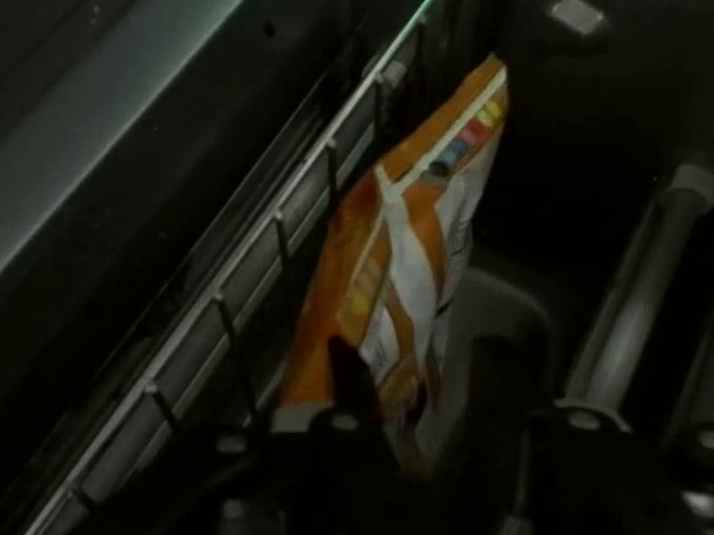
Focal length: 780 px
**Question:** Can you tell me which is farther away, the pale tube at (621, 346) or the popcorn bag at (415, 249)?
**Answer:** pale tube

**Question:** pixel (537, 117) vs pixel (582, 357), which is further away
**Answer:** pixel (537, 117)

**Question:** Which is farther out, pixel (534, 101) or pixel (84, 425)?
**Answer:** pixel (534, 101)

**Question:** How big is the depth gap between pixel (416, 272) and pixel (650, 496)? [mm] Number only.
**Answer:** 92

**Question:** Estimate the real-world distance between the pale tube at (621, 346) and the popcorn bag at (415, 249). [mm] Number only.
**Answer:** 105

